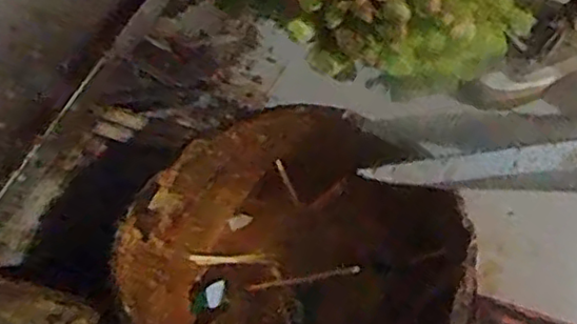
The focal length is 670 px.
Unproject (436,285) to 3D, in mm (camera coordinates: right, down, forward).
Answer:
(162, 134, 718)

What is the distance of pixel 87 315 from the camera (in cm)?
59.9

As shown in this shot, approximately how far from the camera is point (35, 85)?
42.3cm

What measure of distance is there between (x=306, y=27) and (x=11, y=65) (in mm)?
240

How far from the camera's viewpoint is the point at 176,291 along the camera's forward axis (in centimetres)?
72.4

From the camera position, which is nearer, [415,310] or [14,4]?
[14,4]

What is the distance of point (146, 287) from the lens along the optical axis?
0.678m

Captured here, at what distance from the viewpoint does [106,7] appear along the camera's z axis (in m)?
0.442

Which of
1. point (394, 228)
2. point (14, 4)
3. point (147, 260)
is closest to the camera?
point (14, 4)

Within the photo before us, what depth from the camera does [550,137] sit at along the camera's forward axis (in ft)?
0.607

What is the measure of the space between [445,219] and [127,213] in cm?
32.3

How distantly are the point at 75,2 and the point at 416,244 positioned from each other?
18.03 inches

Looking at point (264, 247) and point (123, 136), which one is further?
point (264, 247)

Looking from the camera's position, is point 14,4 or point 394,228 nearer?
point 14,4

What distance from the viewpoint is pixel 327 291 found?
2.498 feet

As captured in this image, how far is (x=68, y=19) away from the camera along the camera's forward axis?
420 millimetres

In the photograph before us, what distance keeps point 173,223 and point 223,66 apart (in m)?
0.367

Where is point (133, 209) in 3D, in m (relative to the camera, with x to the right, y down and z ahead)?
(-0.134, 0.041, 0.622)

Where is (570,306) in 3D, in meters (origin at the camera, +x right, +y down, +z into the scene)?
(0.361, 0.186, 0.825)

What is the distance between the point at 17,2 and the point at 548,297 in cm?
70.9

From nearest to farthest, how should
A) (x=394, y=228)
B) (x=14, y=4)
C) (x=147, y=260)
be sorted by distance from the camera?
(x=14, y=4) → (x=147, y=260) → (x=394, y=228)

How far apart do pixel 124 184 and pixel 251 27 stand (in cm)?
30.8

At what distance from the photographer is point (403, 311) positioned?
0.722 metres
